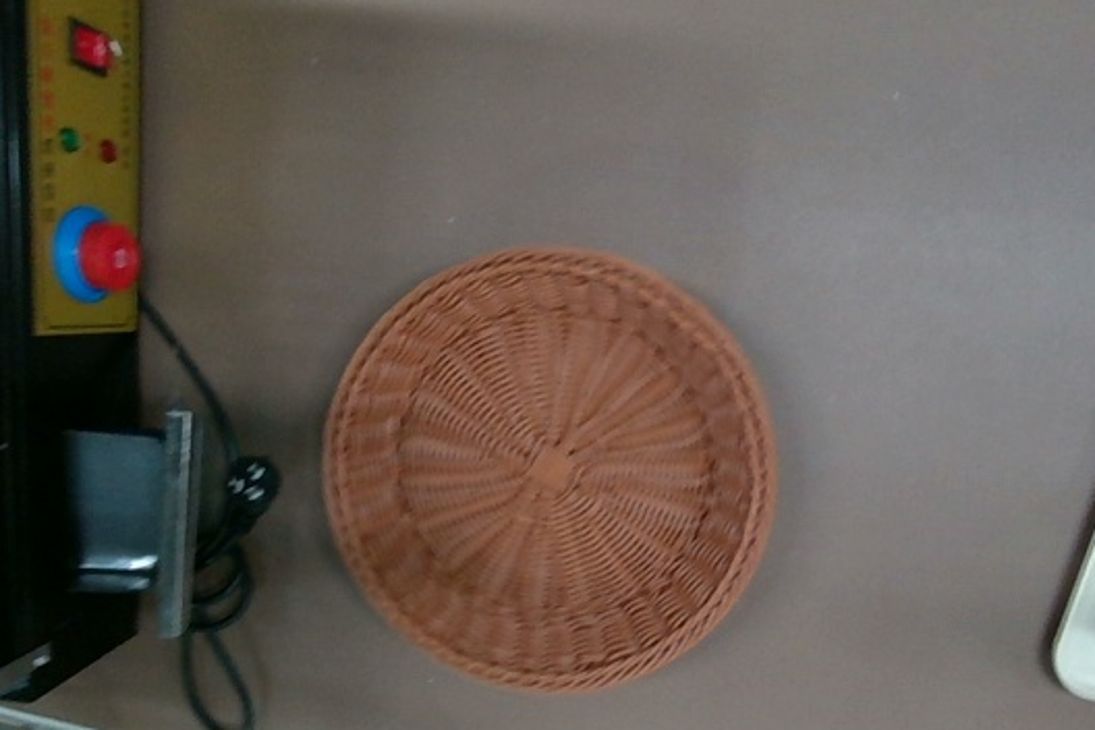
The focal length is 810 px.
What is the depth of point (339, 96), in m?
0.532
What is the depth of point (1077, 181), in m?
0.517
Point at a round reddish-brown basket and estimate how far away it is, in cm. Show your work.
Position in the image: (550, 465)
Endpoints: (324, 470), (774, 470)
Span in pixels = 774 - 324 = 450 px
Real span ≈ 29.0 cm
Depth = focal length * real span / span in pixels = 810 * 29.0 / 450 = 52.2 cm
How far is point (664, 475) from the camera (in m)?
0.551
